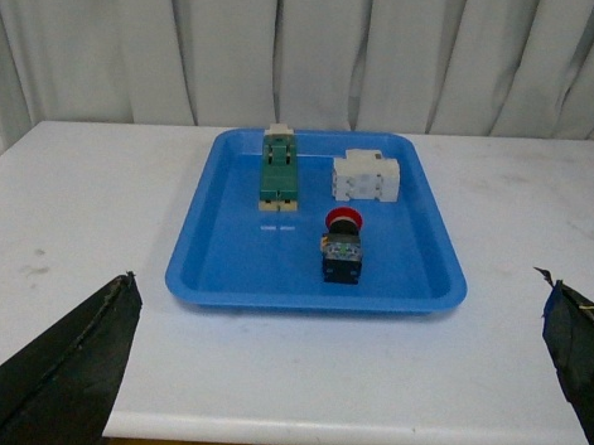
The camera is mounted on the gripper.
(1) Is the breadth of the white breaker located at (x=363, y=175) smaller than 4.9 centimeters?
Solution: No
